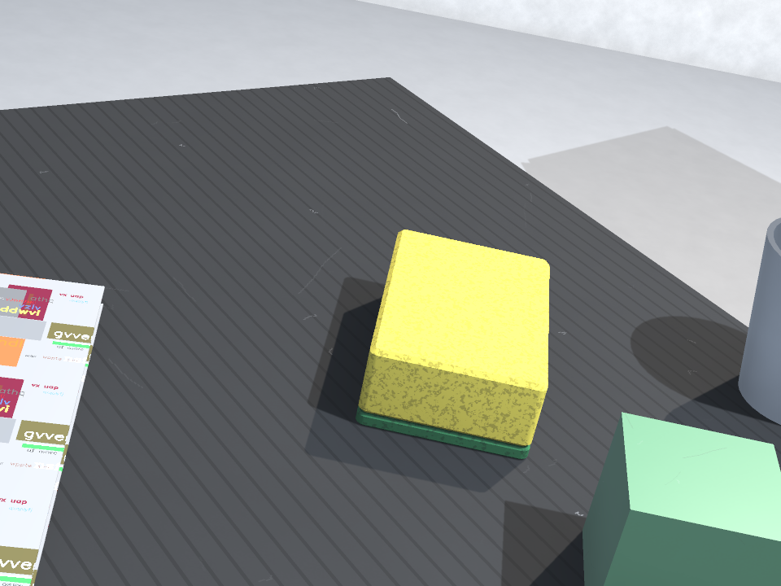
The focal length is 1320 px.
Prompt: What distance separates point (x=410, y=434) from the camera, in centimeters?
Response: It's roughly 54.6 centimetres from the lens.

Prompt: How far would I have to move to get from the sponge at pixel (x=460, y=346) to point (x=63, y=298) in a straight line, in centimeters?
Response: 17.3 centimetres

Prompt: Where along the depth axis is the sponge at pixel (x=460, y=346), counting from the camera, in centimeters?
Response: It's roughly 54.3 centimetres from the lens.

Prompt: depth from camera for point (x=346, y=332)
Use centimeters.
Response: About 60.7 centimetres from the camera.

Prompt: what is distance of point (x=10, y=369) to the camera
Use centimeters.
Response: About 52.0 centimetres from the camera.

